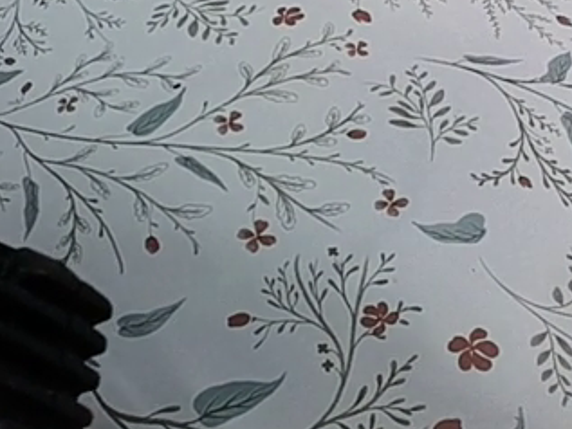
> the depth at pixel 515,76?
276 millimeters.
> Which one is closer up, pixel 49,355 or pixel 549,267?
Pixel 49,355.
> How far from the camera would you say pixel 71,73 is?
307 millimeters.
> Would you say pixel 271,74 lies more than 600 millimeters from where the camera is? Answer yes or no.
No.
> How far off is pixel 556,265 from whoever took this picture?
220 millimeters.
